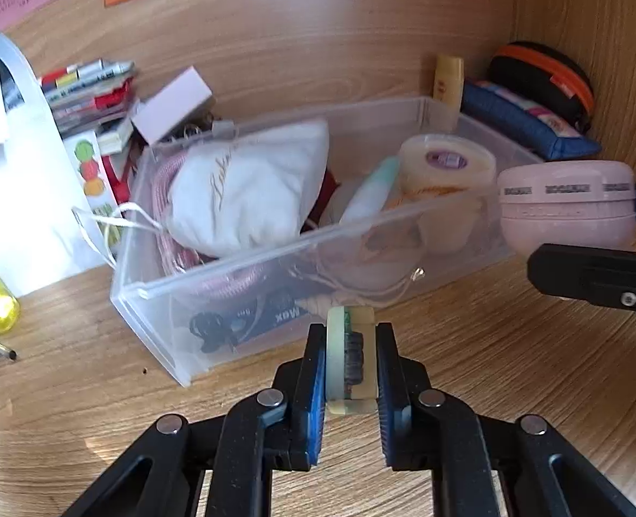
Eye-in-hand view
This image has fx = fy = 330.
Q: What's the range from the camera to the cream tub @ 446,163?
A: Estimated at 20.0 centimeters.
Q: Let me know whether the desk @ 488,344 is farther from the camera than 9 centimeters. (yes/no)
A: Yes.
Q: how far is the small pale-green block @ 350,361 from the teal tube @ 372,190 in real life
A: I get 9.3 centimeters.
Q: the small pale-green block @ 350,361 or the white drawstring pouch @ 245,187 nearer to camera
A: Should be the small pale-green block.
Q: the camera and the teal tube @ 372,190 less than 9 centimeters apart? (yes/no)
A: No.
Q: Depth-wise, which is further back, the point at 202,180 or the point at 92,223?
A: The point at 92,223, by depth.
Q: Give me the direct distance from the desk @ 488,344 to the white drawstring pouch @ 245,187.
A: Looks like 16.0 centimeters.
